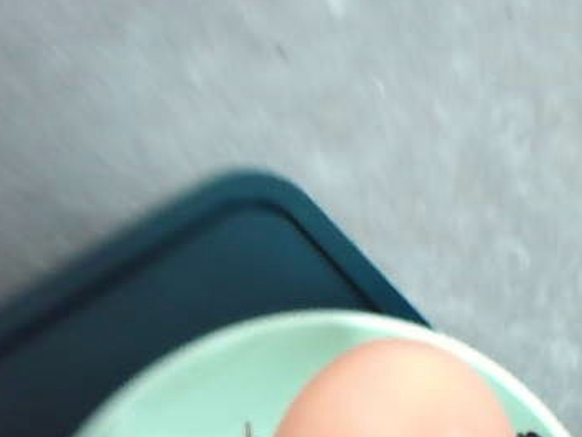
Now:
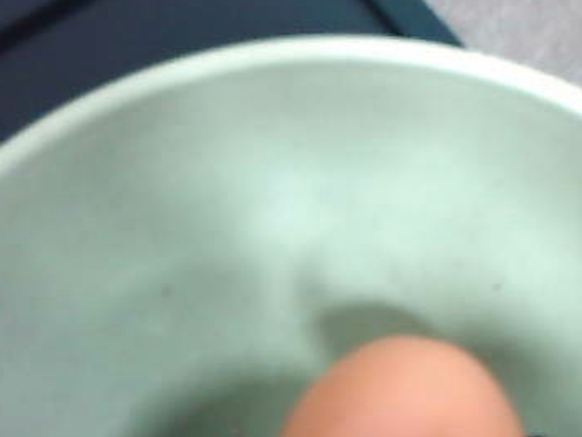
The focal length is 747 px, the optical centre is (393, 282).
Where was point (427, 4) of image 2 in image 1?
[367, 253]
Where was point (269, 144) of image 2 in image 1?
[269, 372]
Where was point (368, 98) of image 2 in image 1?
[325, 345]
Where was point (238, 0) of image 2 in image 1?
[241, 259]
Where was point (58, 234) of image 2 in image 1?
[151, 432]
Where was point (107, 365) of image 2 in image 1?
out of view
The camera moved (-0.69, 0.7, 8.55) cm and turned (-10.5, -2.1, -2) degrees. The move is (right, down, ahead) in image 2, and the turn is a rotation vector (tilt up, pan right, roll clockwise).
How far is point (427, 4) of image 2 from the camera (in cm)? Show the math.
Match in image 1: (367, 253)
Lens distortion: small
Corrected for the turn = (367, 253) rotated by (10.5, 2.1, 2) degrees = (398, 113)
Disparity in y = 113 - 4 = 109 px
Pixels from centre = 113 - 282 = -169 px
Depth = (focal length * move down - pixels from centre * move ahead) / disparity = (747 * 0.7 - (-169) * 8.55) / 109 = (522.9 - (-1444.95)) / 109 = 1967.85 / 109 = 18.1 cm
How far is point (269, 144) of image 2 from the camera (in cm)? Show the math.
Match in image 1: (269, 372)
Lens distortion: small
Corrected for the turn = (269, 372) rotated by (10.5, 2.1, 2) degrees = (297, 231)
Disparity in y = 231 - 144 = 87 px
Pixels from centre = 231 - 282 = -51 px
Depth = (focal length * move down - pixels from centre * move ahead) / disparity = (747 * 0.7 - (-51) * 8.55) / 87 = (522.9 - (-436.05)) / 87 = 958.95 / 87 = 11.0 cm
